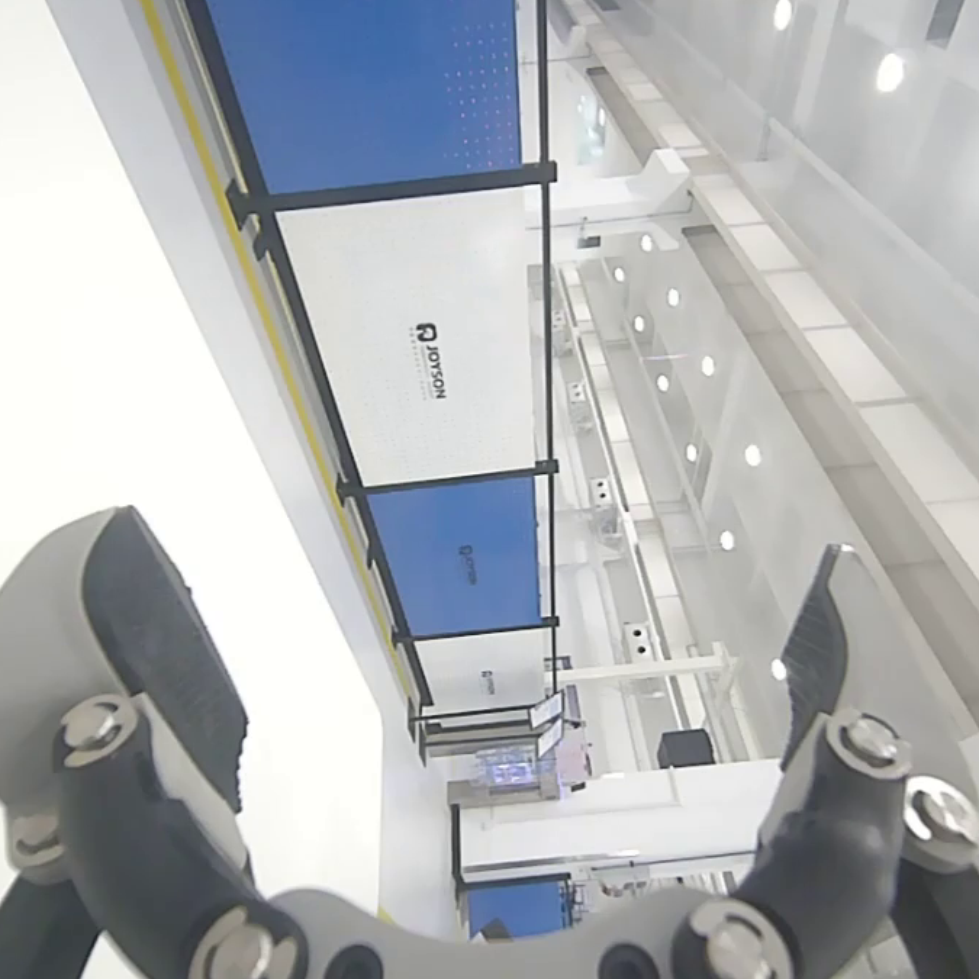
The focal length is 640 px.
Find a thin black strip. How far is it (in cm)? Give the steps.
Position in the image: (524, 176)
Edges: (247, 207), (556, 171)
Apparent size = √((556 - 247)² + (207 - 171)²) = 311 px
Physical size ≈ 85.9 cm
Depth = focal length · physical size / apparent size = 640 · 85.9 / 311 = 176.8 cm
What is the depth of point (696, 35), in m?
6.192
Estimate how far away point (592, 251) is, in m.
6.106
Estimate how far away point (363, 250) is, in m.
1.825
